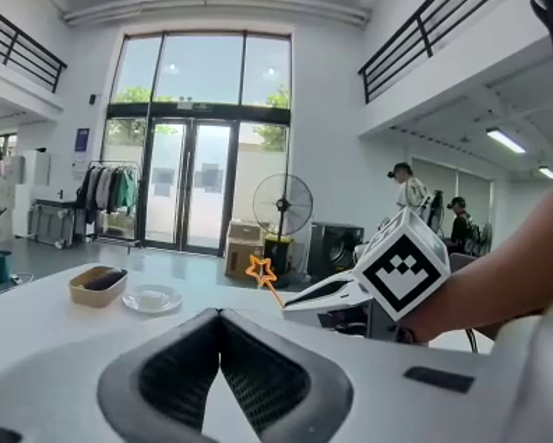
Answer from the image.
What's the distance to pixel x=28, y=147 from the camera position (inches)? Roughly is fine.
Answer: About 94in
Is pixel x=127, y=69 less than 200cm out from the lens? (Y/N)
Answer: N
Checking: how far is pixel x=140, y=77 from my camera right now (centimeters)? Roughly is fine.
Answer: About 317cm
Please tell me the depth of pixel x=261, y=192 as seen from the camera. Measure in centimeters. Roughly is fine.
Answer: About 346cm
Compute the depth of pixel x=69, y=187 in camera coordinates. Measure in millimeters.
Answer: About 2769mm
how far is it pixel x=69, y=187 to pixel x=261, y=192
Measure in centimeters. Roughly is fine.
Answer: About 377cm
